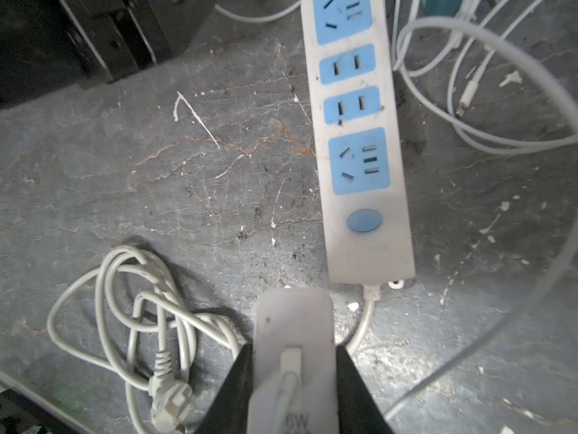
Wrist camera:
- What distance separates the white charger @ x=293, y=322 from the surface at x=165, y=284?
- 17.5cm
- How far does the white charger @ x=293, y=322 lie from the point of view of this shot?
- 8.7cm
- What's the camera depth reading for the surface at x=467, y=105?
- 15.2cm
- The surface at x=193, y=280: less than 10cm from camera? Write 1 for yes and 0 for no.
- 0
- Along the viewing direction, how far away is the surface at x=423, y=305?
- 16.1cm
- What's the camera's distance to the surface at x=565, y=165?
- 13.5cm
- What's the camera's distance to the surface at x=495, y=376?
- 14.7cm
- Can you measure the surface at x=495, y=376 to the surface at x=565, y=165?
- 12.6cm
